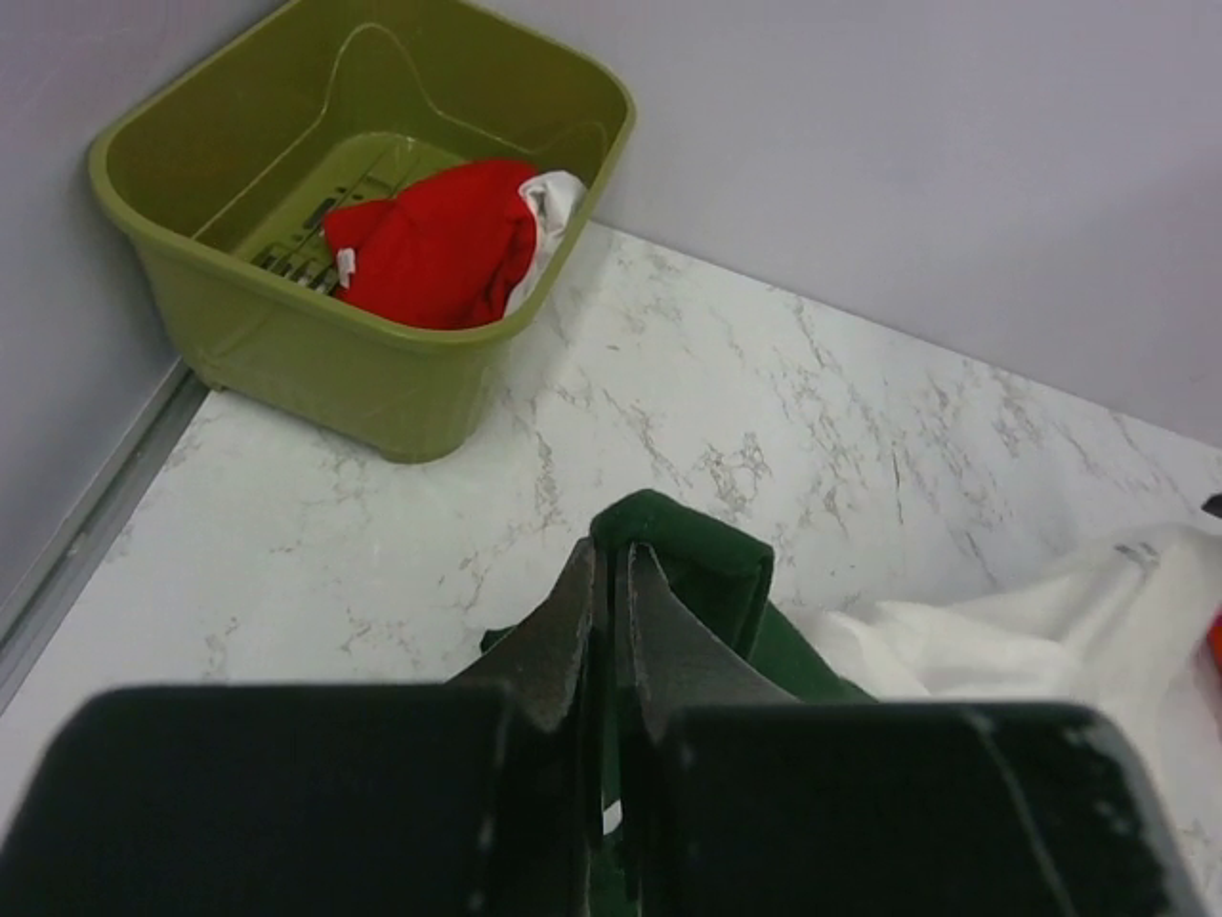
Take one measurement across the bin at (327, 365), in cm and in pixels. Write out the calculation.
Actual size ≈ 27.4 cm
Edge pixels: (151, 97), (547, 295)
Size in the image = sqrt((547 - 151)^2 + (295 - 97)^2) = 443 px
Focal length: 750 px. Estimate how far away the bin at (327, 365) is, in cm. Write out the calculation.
Depth = focal length * actual size / size in the image = 750 * 27.4 / 443 = 46.4 cm
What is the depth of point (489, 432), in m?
0.607
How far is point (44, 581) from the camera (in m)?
0.476
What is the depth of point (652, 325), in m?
0.735
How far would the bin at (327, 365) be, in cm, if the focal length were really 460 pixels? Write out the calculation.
Depth = focal length * actual size / size in the image = 460 * 27.4 / 443 = 28.5 cm
